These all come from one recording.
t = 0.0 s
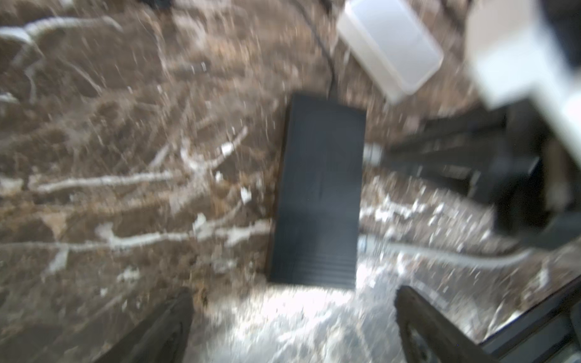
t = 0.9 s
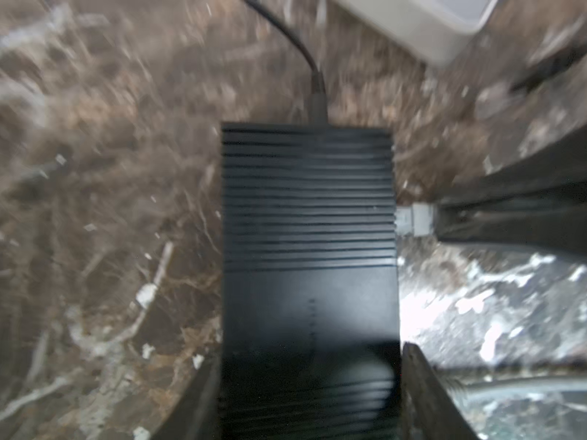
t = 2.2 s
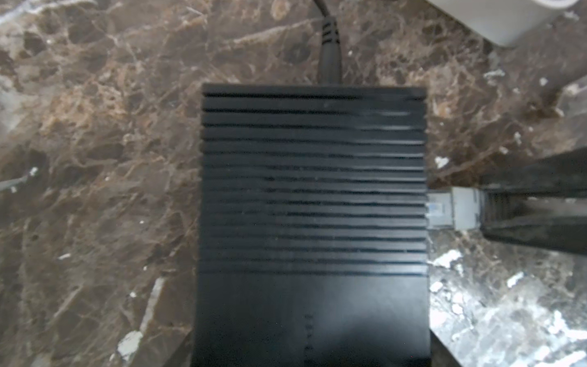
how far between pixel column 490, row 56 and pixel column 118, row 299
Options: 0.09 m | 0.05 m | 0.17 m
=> 0.17 m
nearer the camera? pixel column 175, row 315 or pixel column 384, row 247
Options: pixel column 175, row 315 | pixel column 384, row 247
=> pixel column 384, row 247
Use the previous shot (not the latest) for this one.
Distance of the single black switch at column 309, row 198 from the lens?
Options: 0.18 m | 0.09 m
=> 0.09 m
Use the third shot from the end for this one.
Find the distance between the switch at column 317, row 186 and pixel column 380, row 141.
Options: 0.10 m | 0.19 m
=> 0.10 m
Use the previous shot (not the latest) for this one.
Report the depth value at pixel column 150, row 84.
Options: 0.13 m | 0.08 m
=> 0.13 m
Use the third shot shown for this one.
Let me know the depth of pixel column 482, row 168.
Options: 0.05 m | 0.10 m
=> 0.10 m
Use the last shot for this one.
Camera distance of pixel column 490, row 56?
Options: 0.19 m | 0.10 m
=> 0.10 m
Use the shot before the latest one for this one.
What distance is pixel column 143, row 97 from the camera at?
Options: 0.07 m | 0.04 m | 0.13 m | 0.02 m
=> 0.13 m
